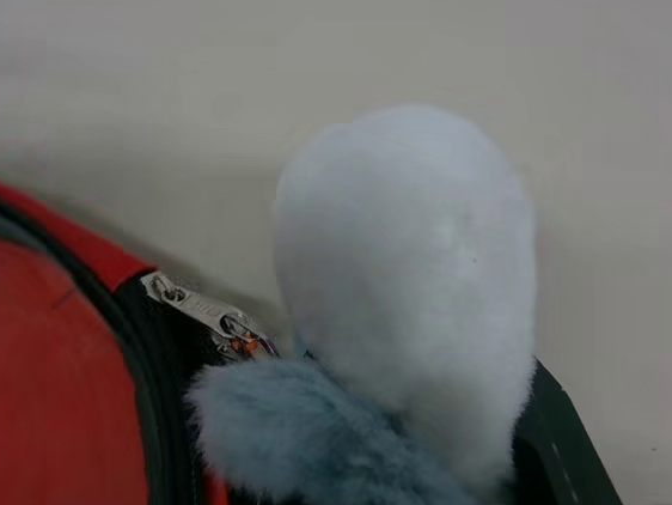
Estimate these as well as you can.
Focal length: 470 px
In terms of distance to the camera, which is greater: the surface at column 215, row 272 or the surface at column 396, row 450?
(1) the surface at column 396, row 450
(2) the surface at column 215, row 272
2
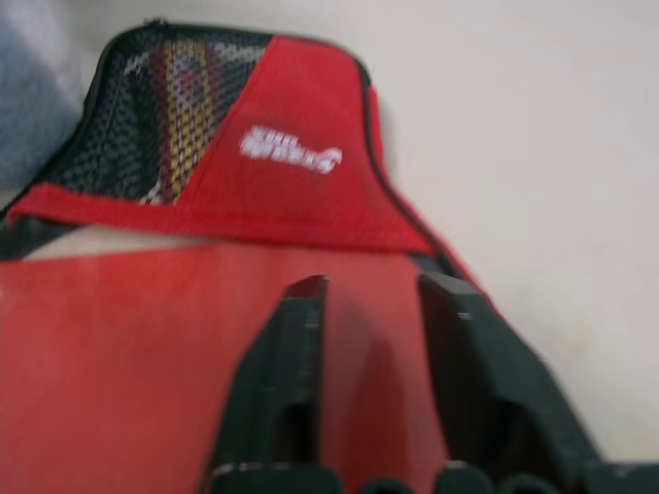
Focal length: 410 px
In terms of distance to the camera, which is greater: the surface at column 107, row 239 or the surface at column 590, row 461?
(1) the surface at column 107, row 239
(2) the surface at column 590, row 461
1
